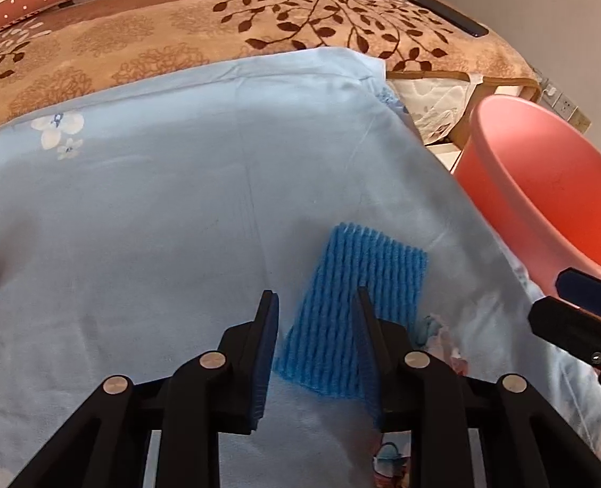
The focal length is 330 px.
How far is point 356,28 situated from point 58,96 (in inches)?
13.75

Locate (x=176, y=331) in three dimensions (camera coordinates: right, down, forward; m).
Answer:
(-0.059, 0.042, 0.144)

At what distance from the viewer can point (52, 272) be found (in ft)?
0.478

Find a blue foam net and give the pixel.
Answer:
[355, 311]

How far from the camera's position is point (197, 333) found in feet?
0.478

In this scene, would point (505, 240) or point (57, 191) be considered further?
point (505, 240)

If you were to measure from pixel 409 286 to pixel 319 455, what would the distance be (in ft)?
0.309

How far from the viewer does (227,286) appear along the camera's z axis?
16.2 cm

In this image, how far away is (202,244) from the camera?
0.564 ft

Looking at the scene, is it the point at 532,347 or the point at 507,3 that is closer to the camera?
the point at 532,347

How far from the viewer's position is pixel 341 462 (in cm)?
12.0

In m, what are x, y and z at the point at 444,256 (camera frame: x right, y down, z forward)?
(0.087, 0.009, 0.187)

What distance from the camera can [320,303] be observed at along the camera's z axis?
15.3 cm

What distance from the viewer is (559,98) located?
89.5cm

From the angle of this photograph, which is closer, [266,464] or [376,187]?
[266,464]

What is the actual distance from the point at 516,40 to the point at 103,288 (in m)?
1.589

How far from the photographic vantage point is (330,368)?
0.444ft

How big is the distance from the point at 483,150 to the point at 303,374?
0.187 meters
